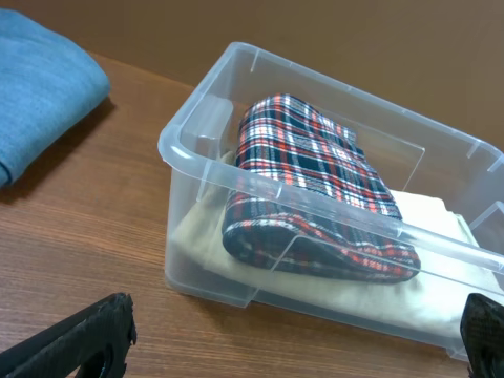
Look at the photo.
the folded blue cloth at (x=16, y=88) distance (gripper tips) = 14.6in
finger-to-plaid cloth at (x=315, y=179) gap = 8.3in
